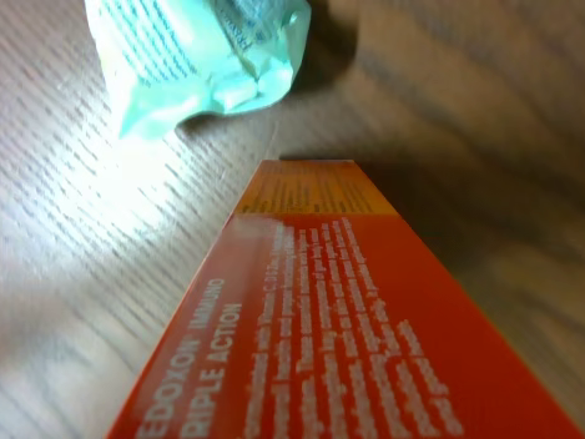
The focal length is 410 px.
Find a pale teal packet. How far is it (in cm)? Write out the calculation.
Location: (201, 56)
Edges: (102, 69), (297, 69)
Span in the image = 297 − 102 = 195 px
True span ≈ 6.3 cm
Distance = focal length × true span ÷ span in the image = 410 × 6.3 ÷ 195 = 13.2 cm
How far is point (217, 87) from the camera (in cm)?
13.0
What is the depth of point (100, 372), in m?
0.20
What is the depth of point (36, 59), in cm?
15.9
